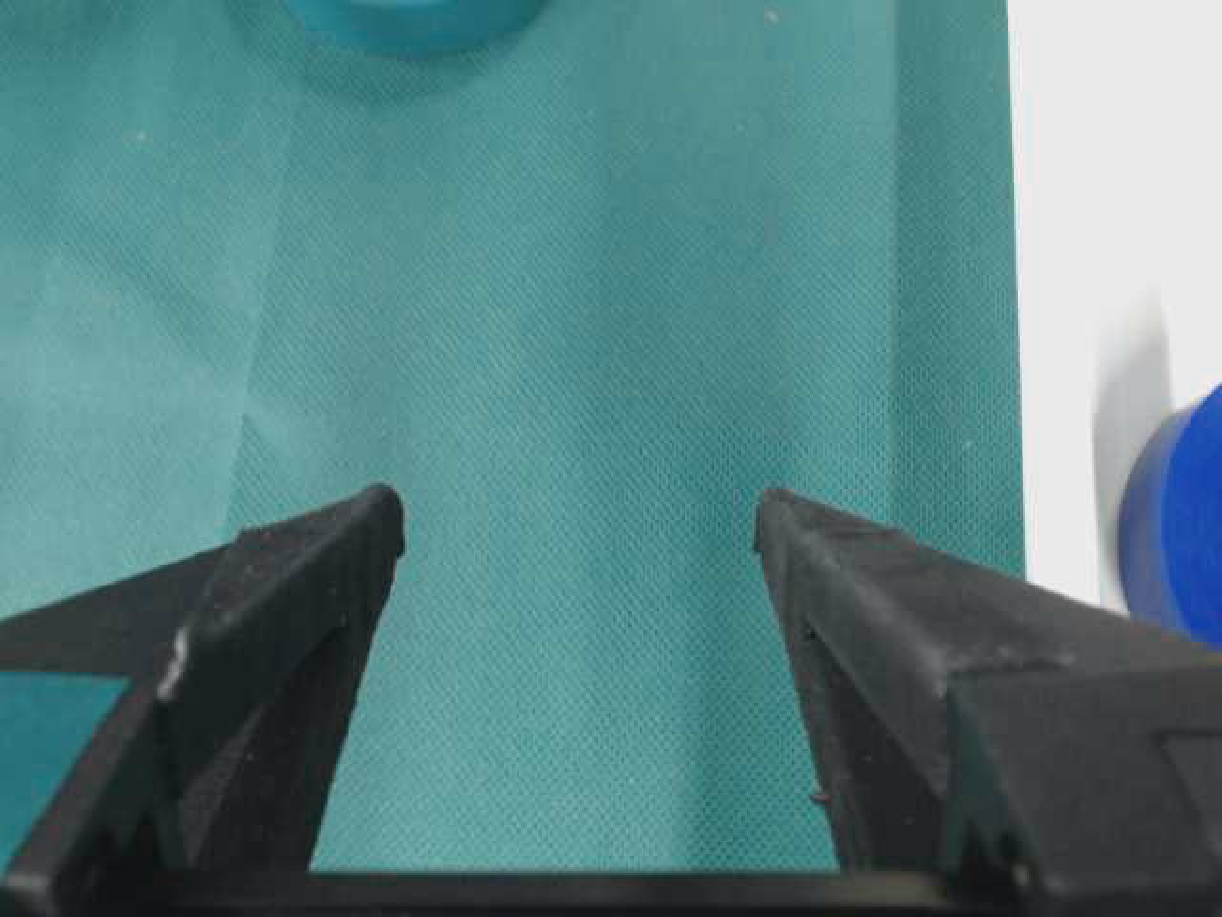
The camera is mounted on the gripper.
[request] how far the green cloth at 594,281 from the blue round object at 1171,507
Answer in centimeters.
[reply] about 11.3 cm
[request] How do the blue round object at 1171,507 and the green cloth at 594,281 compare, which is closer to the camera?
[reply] the blue round object
